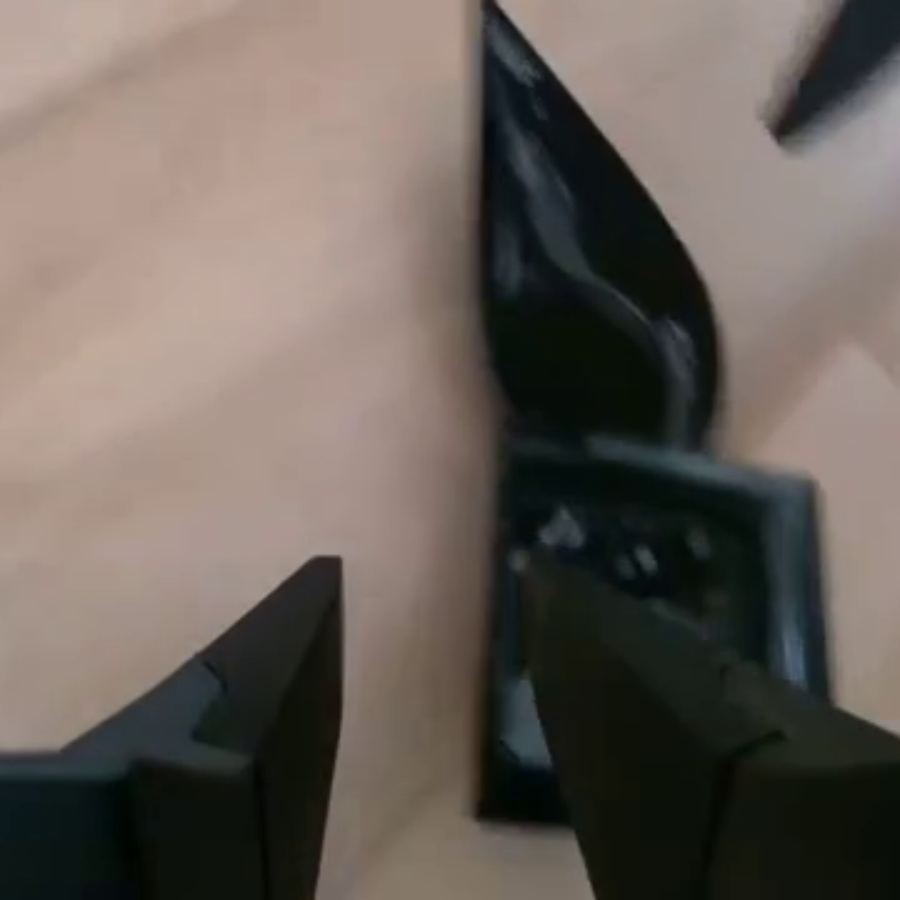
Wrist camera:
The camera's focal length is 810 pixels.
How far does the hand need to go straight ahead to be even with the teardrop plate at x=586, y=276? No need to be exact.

The teardrop plate at x=586, y=276 is 6 cm ahead.

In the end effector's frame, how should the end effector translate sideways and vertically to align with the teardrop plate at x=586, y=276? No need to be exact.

It's 3 cm to the right and 4 cm up in the gripper's frame.

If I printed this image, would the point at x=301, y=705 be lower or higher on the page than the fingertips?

The point at x=301, y=705 is lower in the image.

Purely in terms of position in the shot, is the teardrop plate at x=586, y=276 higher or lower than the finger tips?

The teardrop plate at x=586, y=276 is higher in the shot.

